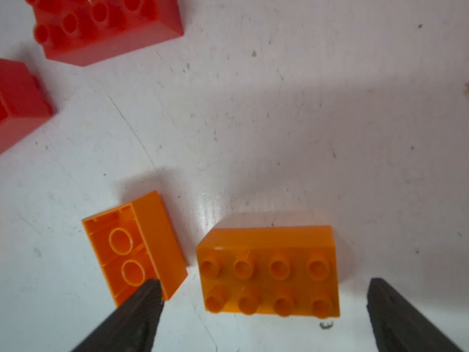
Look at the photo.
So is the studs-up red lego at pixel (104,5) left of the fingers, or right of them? left
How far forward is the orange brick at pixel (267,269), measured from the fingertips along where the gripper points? approximately 0.011m
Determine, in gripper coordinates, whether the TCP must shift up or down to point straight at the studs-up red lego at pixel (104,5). up
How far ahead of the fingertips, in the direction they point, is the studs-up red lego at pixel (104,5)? approximately 0.056m
